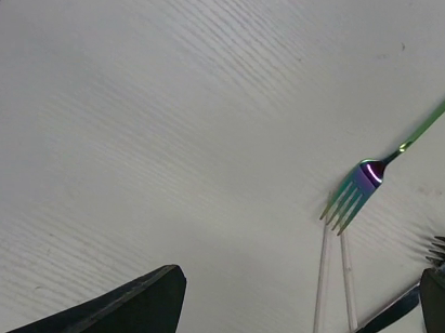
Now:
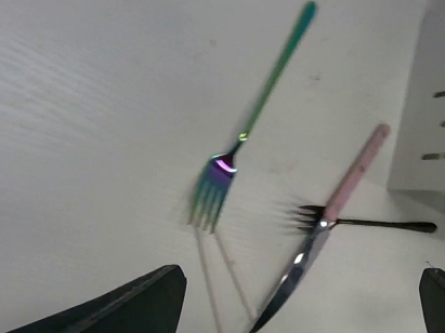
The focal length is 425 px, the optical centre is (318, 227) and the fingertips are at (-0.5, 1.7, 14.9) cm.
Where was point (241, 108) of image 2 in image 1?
[411, 118]
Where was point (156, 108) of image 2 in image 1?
[326, 99]
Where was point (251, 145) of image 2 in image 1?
[407, 158]
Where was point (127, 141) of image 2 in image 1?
[289, 124]
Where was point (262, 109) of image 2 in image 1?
[431, 124]
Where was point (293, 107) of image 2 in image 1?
out of view
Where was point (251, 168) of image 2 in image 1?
[400, 181]
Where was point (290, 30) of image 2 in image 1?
out of view
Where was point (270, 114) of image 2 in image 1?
[437, 131]
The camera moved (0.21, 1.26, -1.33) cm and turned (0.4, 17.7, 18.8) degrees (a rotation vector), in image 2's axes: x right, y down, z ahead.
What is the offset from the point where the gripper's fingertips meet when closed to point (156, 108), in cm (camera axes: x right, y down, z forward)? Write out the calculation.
Same point in image 1: (326, 99)
Lens distortion: small, but the parallax is too slight for a reliable depth
Depth: about 27.6 cm
Right of the camera = (x - centre x) * depth / focal length = (156 - 318) * 27.6 / 425 = -10.5 cm
Down from the camera = (y - centre y) * depth / focal length = (108 - 227) * 27.6 / 425 = -7.7 cm
Offset = (right, down, depth) - fingertips = (-10.5, -7.7, 27.6) - (-0.5, 1.7, 14.9) = (-10.0, -9.4, 12.7) cm
Between the fingers? no
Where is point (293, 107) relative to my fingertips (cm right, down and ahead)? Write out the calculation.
Same point in image 1: out of view, so can't triangulate
Depth: about 34.5 cm
Right of the camera = (x - centre x) * depth / focal length = (293 - 318) * 34.5 / 425 = -2.0 cm
Down from the camera = (y - centre y) * depth / focal length = (107 - 227) * 34.5 / 425 = -9.7 cm
Offset = (right, down, depth) - fingertips = (-2.0, -9.7, 34.5) - (-0.5, 1.7, 14.9) = (-1.5, -11.4, 19.6) cm
Between the fingers? no
